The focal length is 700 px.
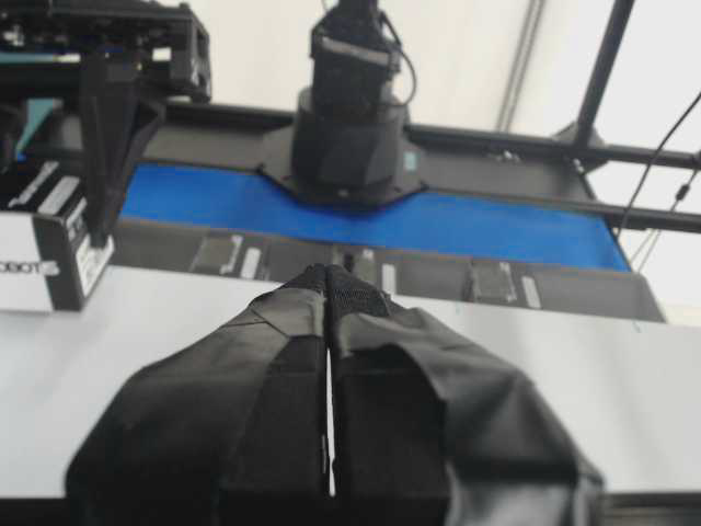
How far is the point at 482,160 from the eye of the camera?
36.03 inches

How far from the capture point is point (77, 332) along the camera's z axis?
348 millimetres

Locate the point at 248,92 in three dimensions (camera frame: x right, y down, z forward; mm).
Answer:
(-197, -364, 1528)

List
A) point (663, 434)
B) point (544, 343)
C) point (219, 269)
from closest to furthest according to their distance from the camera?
point (663, 434) → point (544, 343) → point (219, 269)

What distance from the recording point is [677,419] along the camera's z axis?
1.112 feet

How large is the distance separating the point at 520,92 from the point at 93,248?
134.1 cm

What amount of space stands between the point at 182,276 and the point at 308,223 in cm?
35.4

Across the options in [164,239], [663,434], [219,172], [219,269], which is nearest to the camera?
[663,434]

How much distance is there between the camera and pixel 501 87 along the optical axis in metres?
1.531

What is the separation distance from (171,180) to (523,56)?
97.2cm

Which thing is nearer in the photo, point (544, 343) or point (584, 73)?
point (544, 343)

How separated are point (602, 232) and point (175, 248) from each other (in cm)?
47.6

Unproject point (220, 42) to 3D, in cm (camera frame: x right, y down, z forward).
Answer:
(-24.7, -45.5, 146.3)

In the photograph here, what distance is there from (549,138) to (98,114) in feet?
2.474

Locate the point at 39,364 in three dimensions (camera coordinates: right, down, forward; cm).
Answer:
(-14.0, 5.0, 32.8)

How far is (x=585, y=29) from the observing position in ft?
4.751

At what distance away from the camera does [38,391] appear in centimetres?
31.4

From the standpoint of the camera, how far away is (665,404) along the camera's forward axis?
34.6 cm

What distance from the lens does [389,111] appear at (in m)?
0.781

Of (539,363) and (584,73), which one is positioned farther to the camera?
(584,73)

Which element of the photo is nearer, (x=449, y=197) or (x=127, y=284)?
(x=127, y=284)

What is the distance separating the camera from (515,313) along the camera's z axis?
0.397 m

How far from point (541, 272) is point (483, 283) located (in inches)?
5.67
